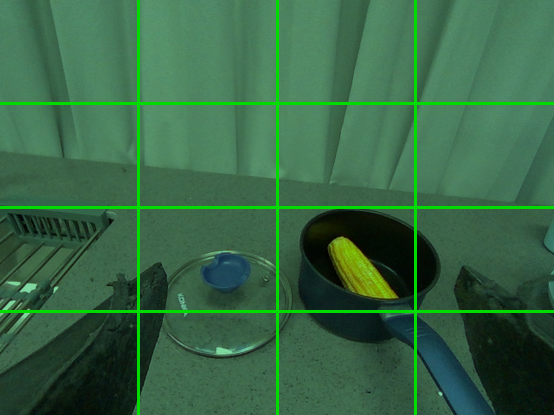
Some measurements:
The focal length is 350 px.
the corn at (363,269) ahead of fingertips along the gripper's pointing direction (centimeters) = 25.5
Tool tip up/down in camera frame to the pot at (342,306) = down
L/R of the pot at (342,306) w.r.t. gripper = right
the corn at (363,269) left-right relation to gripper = right
